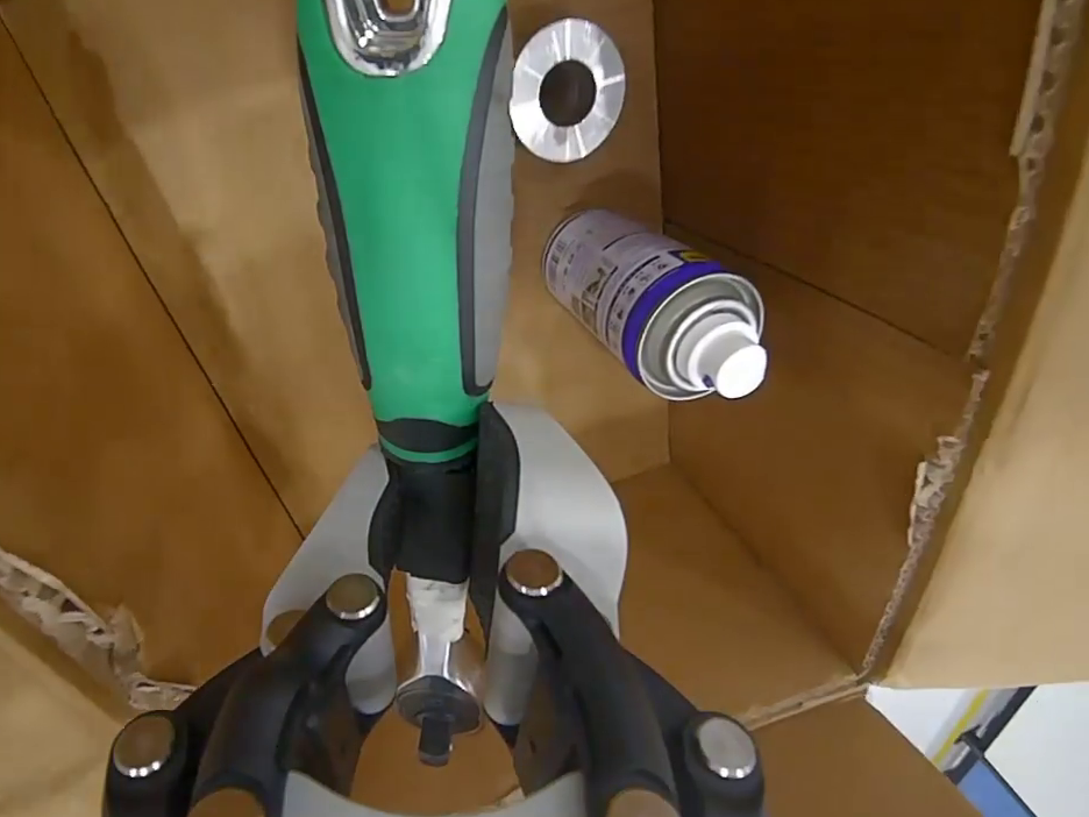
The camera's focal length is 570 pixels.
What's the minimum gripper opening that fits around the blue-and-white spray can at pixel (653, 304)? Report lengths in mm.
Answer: 45
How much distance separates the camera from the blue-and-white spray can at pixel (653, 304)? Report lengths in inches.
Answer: 6.9
